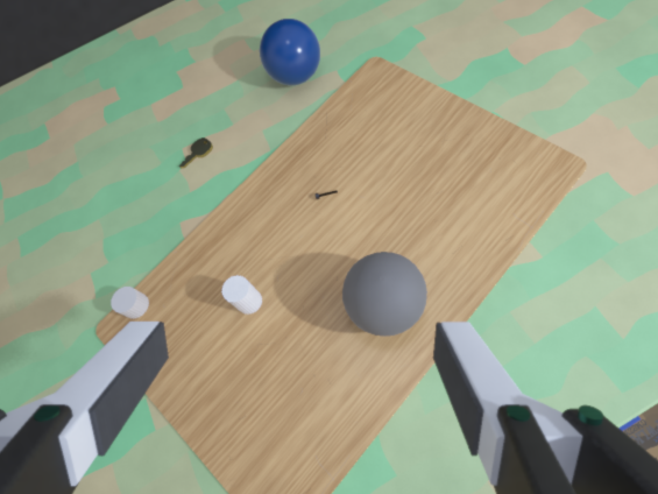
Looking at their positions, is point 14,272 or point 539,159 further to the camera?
point 14,272

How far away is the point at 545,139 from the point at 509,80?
0.228ft

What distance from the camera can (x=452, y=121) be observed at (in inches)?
14.75

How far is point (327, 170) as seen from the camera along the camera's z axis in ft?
1.230

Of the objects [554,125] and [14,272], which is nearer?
[554,125]

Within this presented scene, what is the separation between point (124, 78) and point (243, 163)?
19.5cm

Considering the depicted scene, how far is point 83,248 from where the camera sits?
38.6 cm

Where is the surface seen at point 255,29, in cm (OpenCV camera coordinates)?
(-7.9, -23.5, 47.2)

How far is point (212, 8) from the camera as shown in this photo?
0.500 meters

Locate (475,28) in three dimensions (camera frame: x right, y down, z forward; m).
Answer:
(0.143, -0.212, 0.419)

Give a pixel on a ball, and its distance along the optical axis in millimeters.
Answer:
[384,294], 261 millimeters

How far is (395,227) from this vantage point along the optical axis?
0.341m

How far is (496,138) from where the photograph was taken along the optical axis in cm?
36.0

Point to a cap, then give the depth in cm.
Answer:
[241, 295], 30.5 cm

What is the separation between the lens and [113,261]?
1.231 ft

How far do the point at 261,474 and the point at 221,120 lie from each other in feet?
1.029

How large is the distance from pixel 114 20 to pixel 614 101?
2.214ft

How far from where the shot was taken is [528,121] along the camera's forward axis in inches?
14.33

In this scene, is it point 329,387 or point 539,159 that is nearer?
point 329,387

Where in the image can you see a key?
[197,150]
